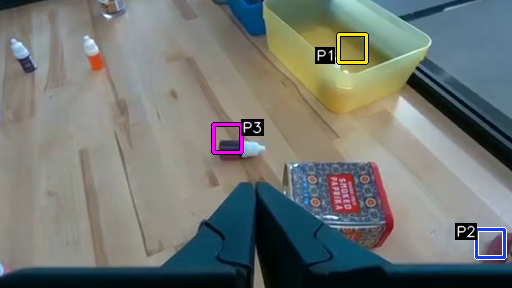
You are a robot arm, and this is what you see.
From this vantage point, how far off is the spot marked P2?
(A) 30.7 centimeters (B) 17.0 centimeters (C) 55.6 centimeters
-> (A) 30.7 centimeters
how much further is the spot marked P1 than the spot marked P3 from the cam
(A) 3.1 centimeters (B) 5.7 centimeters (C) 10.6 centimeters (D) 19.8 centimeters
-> (C) 10.6 centimeters
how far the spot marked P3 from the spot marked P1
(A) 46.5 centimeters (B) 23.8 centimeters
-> (B) 23.8 centimeters
